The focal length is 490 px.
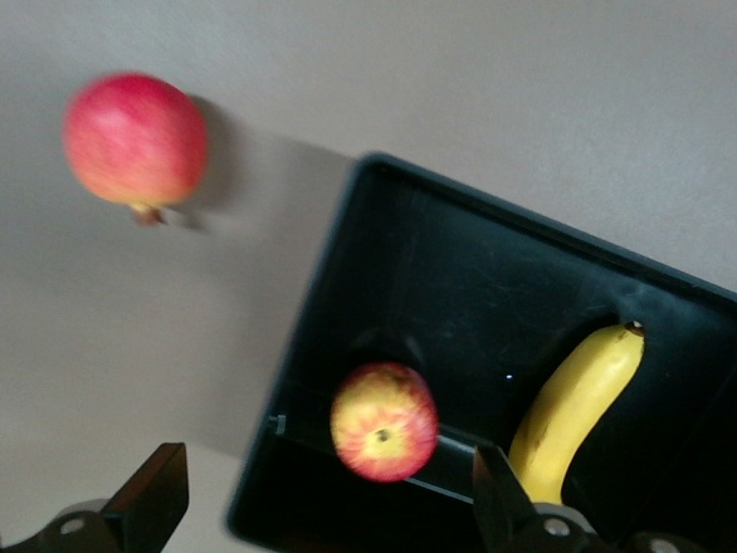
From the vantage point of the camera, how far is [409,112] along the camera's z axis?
1.033 feet

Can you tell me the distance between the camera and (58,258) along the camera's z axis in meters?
0.348

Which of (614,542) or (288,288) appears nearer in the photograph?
(288,288)

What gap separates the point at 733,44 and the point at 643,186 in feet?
0.307

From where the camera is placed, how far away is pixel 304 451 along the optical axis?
0.377 metres

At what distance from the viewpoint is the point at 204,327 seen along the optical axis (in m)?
0.358

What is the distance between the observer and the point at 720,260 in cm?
33.3

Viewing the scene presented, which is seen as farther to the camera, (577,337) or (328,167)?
(577,337)

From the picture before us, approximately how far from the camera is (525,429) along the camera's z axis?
13.66 inches

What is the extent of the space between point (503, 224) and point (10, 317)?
1.212 feet

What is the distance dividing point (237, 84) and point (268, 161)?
51mm

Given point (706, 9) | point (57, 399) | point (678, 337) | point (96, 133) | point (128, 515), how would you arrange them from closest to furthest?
point (128, 515), point (96, 133), point (706, 9), point (678, 337), point (57, 399)

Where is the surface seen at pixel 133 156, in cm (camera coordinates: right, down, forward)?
(-12.6, -6.5, 26.0)

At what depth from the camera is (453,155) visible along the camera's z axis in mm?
321

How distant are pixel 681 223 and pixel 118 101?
353 mm

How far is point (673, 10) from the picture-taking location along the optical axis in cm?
29.5

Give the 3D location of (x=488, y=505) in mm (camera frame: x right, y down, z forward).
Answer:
(33, 63, 133)
